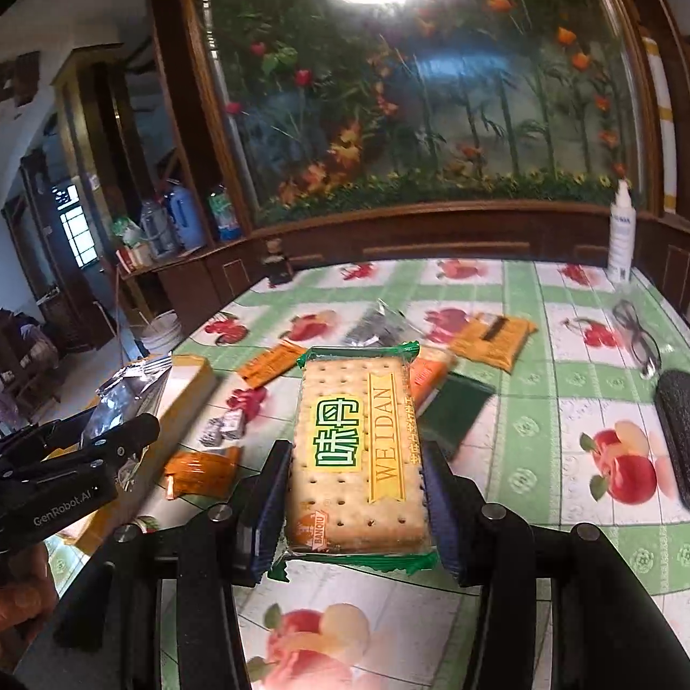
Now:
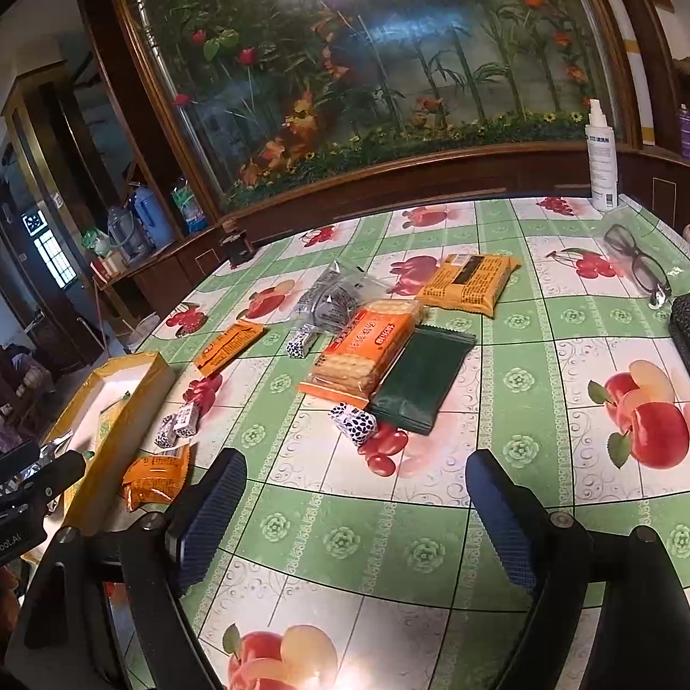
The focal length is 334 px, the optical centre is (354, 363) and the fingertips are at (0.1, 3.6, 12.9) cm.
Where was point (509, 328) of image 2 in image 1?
[523, 383]
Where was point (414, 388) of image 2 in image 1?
[443, 424]
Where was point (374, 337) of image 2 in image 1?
[414, 377]
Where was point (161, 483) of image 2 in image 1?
[207, 477]
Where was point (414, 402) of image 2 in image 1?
[442, 434]
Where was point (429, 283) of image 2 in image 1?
[460, 336]
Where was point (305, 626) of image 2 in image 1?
[344, 605]
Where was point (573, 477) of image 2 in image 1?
[561, 504]
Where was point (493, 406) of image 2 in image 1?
[504, 444]
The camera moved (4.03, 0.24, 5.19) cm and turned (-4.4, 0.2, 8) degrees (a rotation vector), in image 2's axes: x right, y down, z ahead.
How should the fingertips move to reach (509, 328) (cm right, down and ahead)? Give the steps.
In image 1: (523, 383)
Lens distortion: too large to triangulate
Estimated depth ≈ 25.5 cm
Right of the camera ≈ 12.9 cm
Down from the camera ≈ -2.9 cm
Offset = (right, down, depth) - fingertips = (12.9, -2.9, 25.5) - (0.1, 3.6, 12.9) = (12.8, -6.5, 12.6) cm
Between the fingers? no
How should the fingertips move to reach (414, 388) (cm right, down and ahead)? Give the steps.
In image 1: (443, 424)
Lens distortion: too large to triangulate
Estimated depth ≈ 23.1 cm
Right of the camera = (x - centre x) · depth / focal length = (414 - 354) · 23.1 / 334 = 4.1 cm
Down from the camera = (y - centre y) · depth / focal length = (388 - 363) · 23.1 / 334 = 1.7 cm
Offset = (right, down, depth) - fingertips = (4.1, 1.7, 23.1) - (0.1, 3.6, 12.9) = (4.0, -1.9, 10.2) cm
Between the fingers? no
